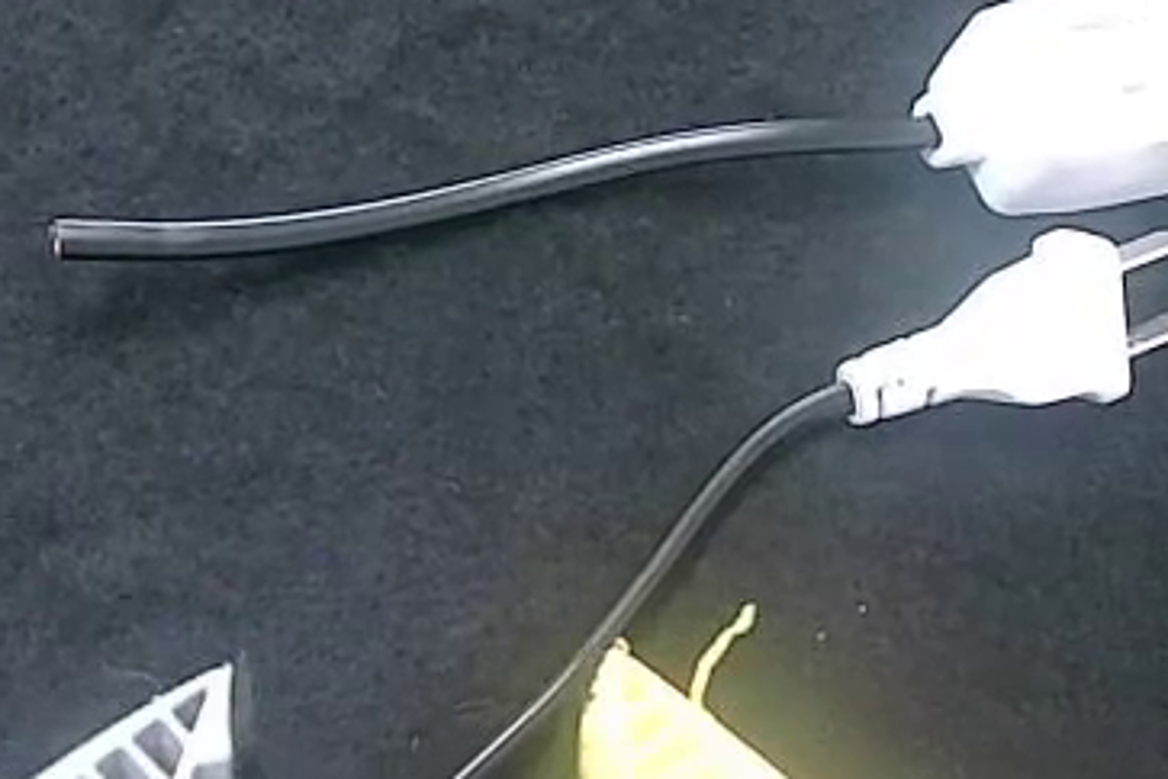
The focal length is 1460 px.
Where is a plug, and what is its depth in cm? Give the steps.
Location: (1040, 336)
Edge pixels: (1012, 266), (1025, 404)
Size in pixels = √((1025 − 1012)² + (404 − 266)²) = 139 px
Real size ≈ 1.8 cm
Depth = focal length × real size / size in pixels = 1460 × 1.8 / 139 = 18.9 cm
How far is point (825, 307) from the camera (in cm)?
20.6
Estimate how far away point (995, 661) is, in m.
0.188
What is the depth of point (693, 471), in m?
0.192
